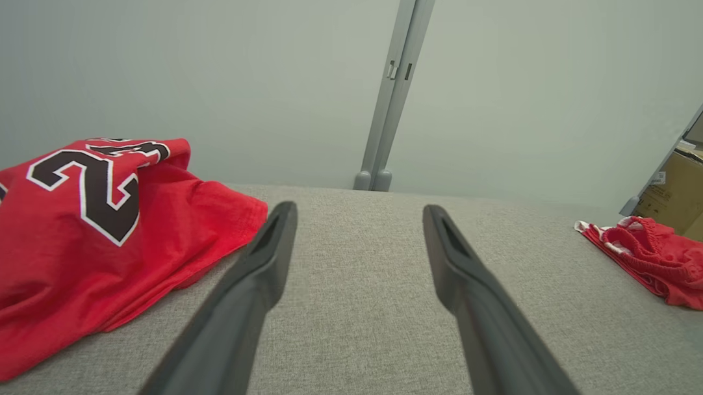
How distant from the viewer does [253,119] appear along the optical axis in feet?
1.945

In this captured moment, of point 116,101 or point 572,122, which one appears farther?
point 572,122

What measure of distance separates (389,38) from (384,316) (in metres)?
0.519

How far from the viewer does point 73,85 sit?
0.474 metres

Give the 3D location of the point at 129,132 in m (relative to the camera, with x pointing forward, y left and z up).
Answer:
(0.532, 0.379, 0.111)

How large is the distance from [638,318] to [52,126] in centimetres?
83.4

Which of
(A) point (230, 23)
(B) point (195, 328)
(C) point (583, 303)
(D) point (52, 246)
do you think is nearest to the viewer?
(B) point (195, 328)

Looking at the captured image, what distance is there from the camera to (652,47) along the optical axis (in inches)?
26.98

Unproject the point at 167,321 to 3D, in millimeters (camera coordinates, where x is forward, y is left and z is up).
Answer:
(200, 118, -80)

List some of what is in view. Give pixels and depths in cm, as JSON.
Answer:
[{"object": "pale grey-green partition wall", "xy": [195, 70], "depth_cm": 50.6}]

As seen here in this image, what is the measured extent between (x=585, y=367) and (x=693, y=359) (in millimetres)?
136

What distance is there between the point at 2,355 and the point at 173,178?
14.2 cm

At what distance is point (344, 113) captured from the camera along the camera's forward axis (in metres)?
0.645

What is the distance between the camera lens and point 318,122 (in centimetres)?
64.1

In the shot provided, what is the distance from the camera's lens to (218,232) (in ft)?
0.862

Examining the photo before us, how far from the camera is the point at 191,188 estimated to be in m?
0.247

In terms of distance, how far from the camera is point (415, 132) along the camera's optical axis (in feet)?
2.351

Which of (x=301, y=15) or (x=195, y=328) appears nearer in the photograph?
(x=195, y=328)
